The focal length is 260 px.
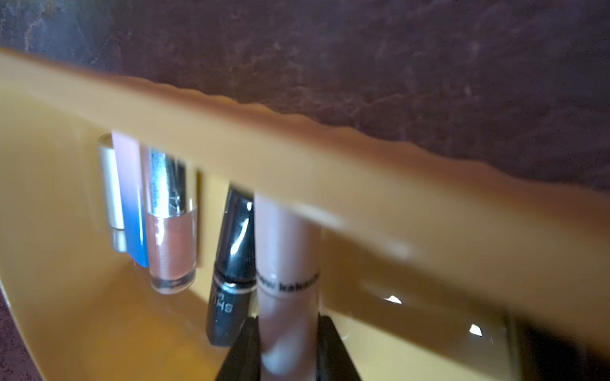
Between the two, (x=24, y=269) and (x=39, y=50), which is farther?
(x=39, y=50)

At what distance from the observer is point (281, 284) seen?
7.0 cm

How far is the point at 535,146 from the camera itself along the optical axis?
0.067m

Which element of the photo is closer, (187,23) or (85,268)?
(187,23)

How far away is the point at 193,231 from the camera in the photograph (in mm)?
122

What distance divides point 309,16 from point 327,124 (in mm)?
32

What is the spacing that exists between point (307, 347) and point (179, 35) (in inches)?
4.79

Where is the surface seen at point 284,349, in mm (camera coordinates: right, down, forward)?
(-6, 42, 77)

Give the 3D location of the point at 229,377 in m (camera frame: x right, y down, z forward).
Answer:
(-0.019, 0.044, 0.067)

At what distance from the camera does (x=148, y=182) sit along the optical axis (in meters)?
0.108

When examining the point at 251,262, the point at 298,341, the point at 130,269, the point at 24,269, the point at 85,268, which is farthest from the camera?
the point at 130,269

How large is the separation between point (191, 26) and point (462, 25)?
96 millimetres

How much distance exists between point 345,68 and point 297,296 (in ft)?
0.209

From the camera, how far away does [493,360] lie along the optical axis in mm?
84

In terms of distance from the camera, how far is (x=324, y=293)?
0.107 metres

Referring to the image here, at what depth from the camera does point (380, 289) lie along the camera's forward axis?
0.310 feet

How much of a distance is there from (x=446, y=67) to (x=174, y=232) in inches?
4.53

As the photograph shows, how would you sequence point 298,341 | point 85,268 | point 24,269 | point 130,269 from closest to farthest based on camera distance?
point 298,341, point 24,269, point 85,268, point 130,269

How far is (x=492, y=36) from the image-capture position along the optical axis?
6.4 centimetres

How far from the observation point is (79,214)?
0.448 feet

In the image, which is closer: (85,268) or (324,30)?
(324,30)

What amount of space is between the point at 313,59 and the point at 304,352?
0.084 m

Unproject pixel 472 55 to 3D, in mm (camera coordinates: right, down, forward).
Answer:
(41, -31, 67)
